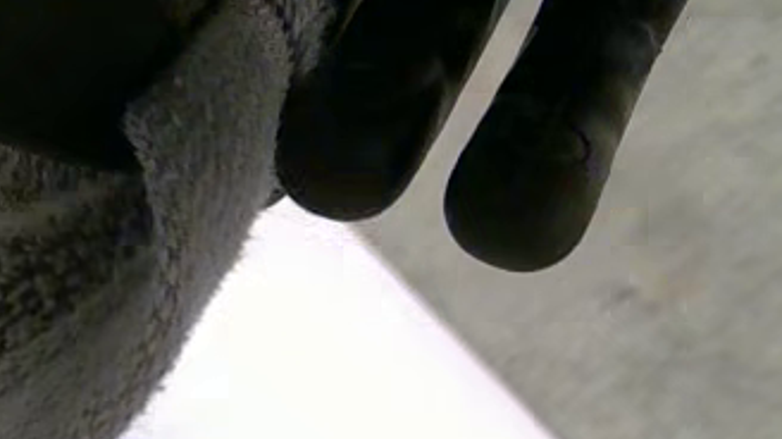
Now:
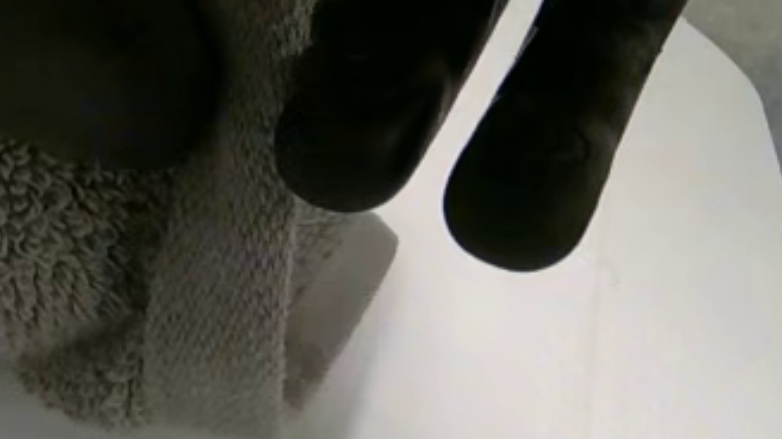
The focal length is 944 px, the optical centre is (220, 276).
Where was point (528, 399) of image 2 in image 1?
out of view
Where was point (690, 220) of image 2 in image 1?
out of view
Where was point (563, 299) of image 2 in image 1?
out of view
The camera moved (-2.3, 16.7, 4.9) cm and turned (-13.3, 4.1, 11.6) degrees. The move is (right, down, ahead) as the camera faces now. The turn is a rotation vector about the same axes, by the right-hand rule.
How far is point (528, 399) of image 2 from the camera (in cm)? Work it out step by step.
Same point in image 1: out of view, so can't triangulate
Depth ≈ 25.0 cm
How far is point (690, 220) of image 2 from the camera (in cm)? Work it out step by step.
Same point in image 1: out of view, so can't triangulate
Depth ≈ 39.3 cm
